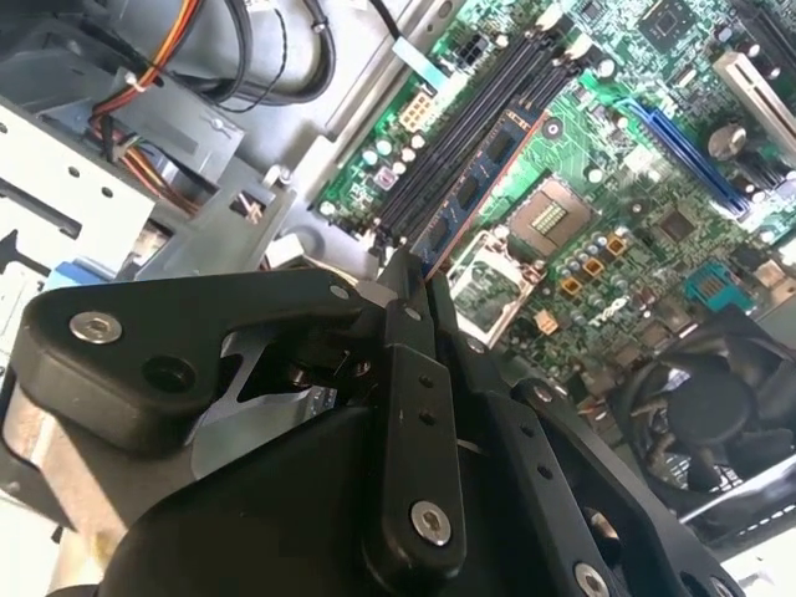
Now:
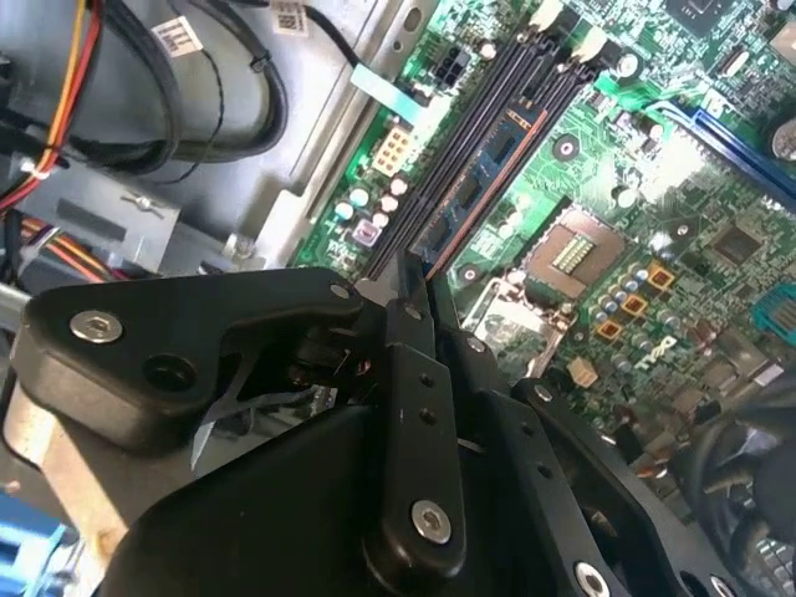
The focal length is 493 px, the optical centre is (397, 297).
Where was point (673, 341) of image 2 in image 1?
[621, 303]
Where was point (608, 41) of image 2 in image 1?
[593, 46]
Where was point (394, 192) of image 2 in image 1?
[414, 145]
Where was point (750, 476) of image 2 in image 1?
[666, 401]
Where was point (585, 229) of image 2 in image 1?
[560, 198]
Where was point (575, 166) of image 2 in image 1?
[558, 144]
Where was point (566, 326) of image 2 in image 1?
[537, 279]
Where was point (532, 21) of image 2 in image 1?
[538, 22]
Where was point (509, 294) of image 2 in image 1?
[494, 246]
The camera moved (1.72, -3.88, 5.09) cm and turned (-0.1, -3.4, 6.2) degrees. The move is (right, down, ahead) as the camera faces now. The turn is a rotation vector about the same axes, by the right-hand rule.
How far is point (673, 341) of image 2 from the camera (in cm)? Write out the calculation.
In image 1: (621, 303)
Lens distortion: small
Corrected for the turn = (621, 303) rotated by (0.1, 3.4, -6.2) degrees = (657, 276)
Shift in y = 276 - 341 = -65 px
Pixels from centre = 276 - 297 = -21 px
Depth = (focal length * move down - pixels from centre * move ahead) / shift = (493 * (-3.88) - (-21) * 5.09) / (-65) = (-1912.84 - (-106.89)) / (-65) = -1805.95 / (-65) = 27.8 cm
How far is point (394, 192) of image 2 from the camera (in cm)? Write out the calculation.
In image 1: (414, 145)
Lens distortion: small
Corrected for the turn = (414, 145) rotated by (0.1, 3.4, -6.2) degrees = (427, 141)
Shift in y = 141 - 192 = -51 px
Pixels from centre = 141 - 297 = -156 px
Depth = (focal length * move down - pixels from centre * move ahead) / shift = (493 * (-3.88) - (-156) * 5.09) / (-51) = (-1912.84 - (-794.04)) / (-51) = -1118.8 / (-51) = 21.9 cm
